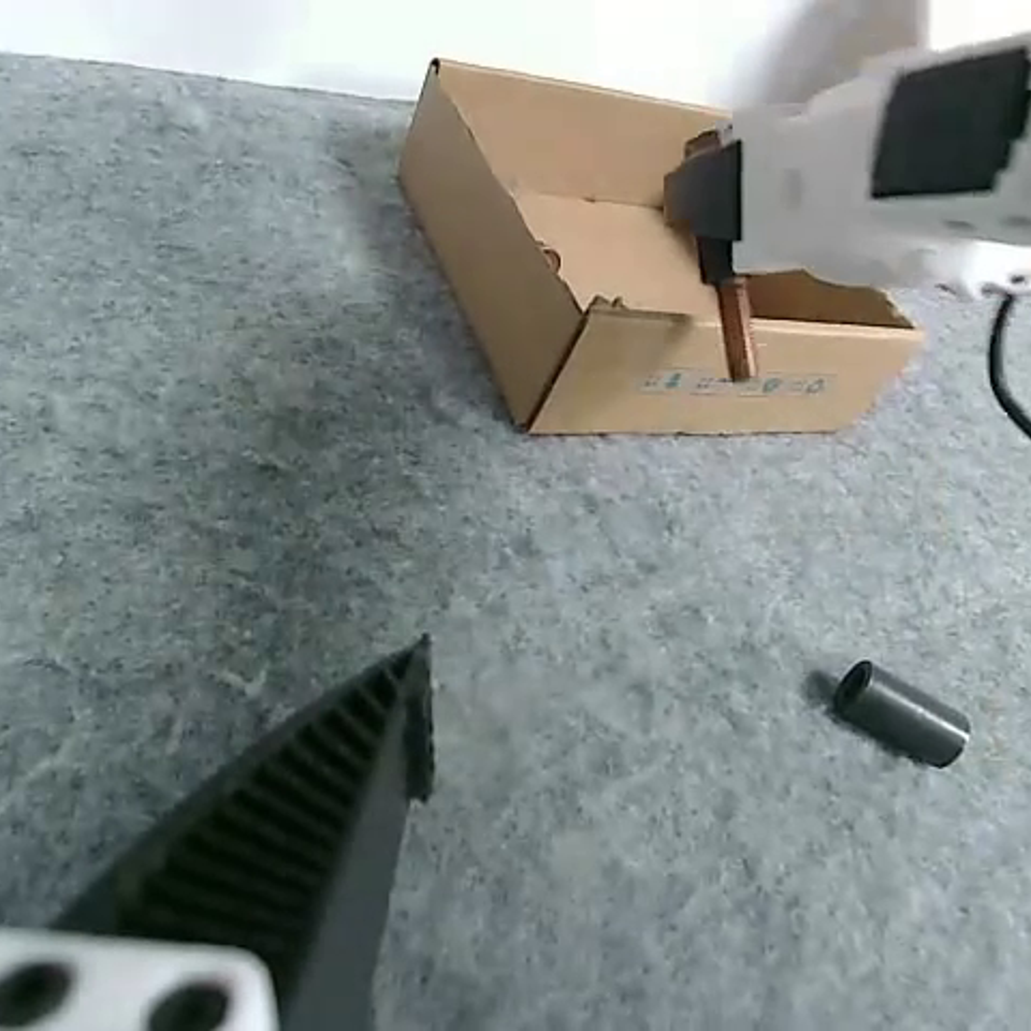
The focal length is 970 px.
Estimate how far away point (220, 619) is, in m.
0.235
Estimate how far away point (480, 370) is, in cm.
33.5
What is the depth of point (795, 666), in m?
0.293
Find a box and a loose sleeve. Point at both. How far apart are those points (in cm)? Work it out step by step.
Box: at (492, 239), depth ≈ 33.1 cm
Loose sleeve: at (901, 716), depth ≈ 27.8 cm
Gap across the image ≈ 19.1 cm
Depth gap = 33.1 - 27.8 = 5.3 cm
Distance = √(gap across the image² + depth gap²) = √(19.1² + 5.3²) = 19.8 cm
